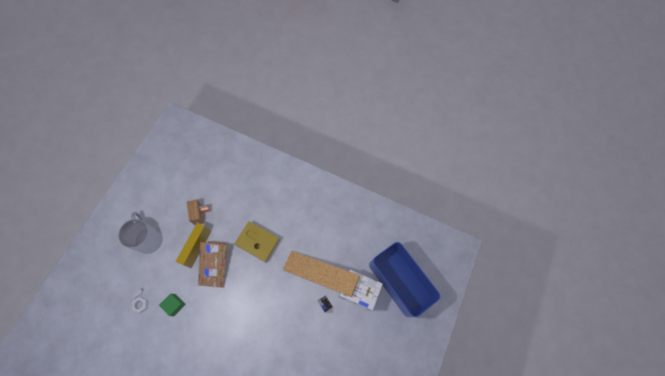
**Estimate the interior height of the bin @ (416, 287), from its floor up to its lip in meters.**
Around 0.085 m.

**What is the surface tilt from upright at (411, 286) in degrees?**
Around 90°.

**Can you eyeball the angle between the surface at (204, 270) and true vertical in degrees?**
Around 64°.

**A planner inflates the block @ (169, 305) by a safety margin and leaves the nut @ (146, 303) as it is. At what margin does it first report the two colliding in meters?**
Around 0.046 m.

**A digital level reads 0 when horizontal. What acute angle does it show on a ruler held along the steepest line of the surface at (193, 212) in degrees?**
Around 0°.

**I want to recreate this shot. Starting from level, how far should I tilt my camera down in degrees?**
Around 71°.

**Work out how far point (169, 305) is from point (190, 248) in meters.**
Around 0.169 m.

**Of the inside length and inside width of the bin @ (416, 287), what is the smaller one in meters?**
Around 0.100 m.

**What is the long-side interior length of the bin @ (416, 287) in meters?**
Around 0.199 m.

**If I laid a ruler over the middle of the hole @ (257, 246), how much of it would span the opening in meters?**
Around 0.020 m.

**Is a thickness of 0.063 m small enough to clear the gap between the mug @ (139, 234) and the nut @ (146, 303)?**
Yep.

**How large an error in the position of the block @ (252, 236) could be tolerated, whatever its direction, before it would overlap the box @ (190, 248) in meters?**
Around 0.093 m.

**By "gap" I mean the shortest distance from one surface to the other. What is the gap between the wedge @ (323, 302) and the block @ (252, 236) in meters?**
Around 0.198 m.

